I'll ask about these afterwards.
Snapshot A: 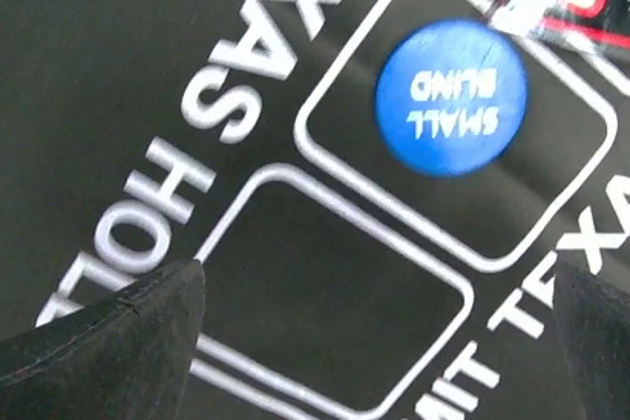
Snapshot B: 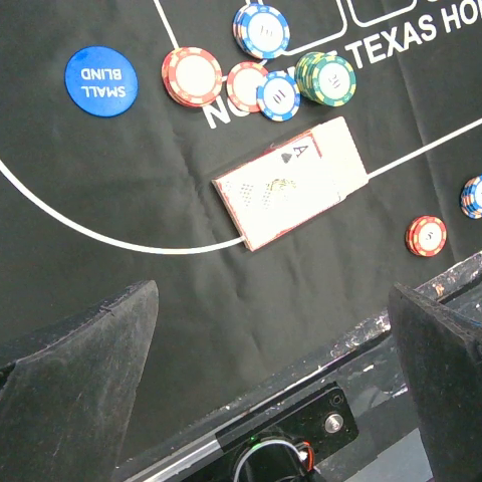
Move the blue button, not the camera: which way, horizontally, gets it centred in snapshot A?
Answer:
left
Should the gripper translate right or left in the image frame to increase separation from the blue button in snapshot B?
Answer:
right
